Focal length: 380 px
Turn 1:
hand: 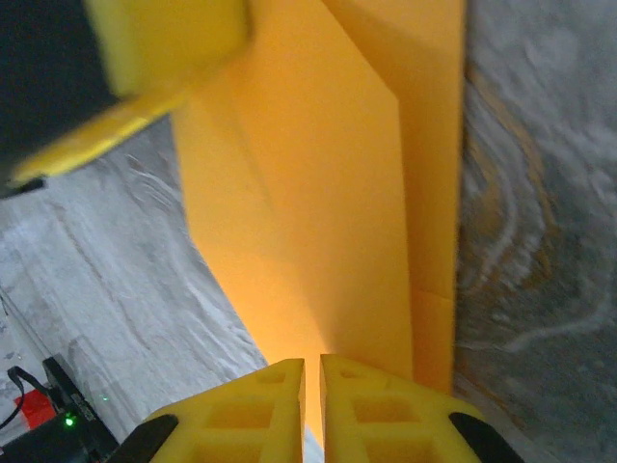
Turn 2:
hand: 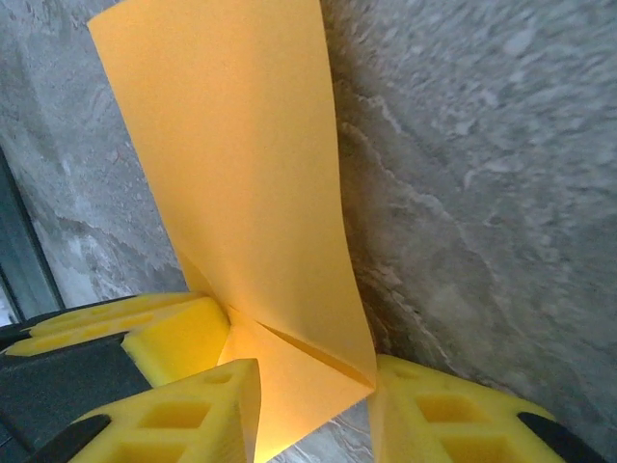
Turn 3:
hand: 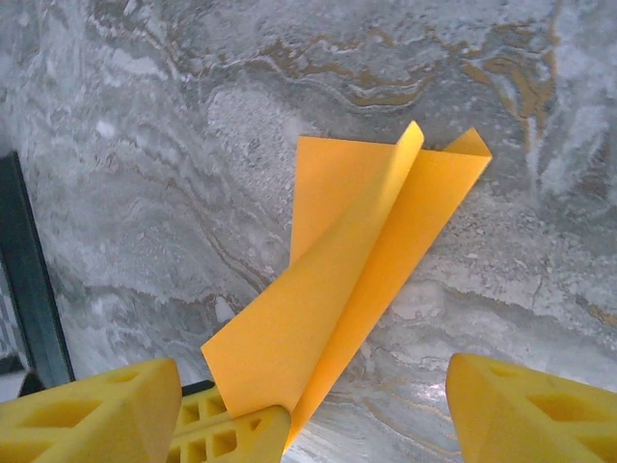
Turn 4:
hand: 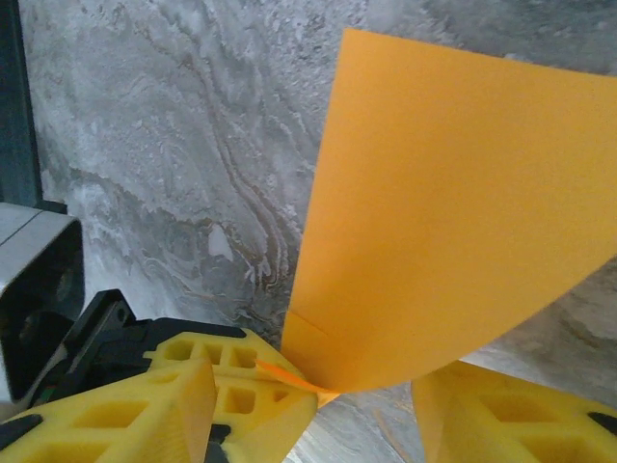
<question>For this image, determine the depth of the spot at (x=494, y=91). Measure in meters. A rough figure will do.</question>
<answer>0.09 meters</answer>
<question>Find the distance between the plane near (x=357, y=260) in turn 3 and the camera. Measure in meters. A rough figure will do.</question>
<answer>0.14 meters</answer>
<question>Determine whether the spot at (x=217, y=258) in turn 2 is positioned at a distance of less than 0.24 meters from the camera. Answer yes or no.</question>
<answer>Yes</answer>
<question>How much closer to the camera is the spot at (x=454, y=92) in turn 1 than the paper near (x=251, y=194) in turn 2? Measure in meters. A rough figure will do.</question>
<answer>0.04 meters</answer>
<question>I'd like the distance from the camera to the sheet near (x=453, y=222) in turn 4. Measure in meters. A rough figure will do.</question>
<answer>0.10 meters</answer>
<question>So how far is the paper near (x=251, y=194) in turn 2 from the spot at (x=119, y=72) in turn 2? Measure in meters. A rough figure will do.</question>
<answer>0.07 meters</answer>
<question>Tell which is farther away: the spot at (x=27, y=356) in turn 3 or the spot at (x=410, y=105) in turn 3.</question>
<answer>The spot at (x=27, y=356) in turn 3</answer>
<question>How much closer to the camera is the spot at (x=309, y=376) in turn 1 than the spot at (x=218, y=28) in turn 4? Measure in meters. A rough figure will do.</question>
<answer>0.08 meters</answer>
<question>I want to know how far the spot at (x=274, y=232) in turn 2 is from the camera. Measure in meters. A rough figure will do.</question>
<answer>0.10 meters</answer>
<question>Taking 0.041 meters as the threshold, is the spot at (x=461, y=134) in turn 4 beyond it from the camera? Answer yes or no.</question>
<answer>Yes</answer>
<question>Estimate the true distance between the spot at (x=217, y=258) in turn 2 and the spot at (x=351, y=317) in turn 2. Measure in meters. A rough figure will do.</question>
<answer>0.05 meters</answer>
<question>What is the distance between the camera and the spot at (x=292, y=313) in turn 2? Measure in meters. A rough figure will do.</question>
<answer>0.10 meters</answer>
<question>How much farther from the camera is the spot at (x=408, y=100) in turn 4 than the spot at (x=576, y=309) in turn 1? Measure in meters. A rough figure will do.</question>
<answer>0.04 meters</answer>
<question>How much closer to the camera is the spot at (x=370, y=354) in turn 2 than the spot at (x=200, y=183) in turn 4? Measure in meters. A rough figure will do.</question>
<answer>0.11 meters</answer>
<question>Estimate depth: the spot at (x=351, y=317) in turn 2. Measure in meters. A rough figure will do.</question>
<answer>0.09 meters</answer>
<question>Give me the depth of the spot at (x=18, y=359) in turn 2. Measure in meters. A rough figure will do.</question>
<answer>0.10 meters</answer>
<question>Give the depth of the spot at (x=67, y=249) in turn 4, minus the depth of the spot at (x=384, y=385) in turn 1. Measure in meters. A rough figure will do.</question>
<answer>0.04 meters</answer>
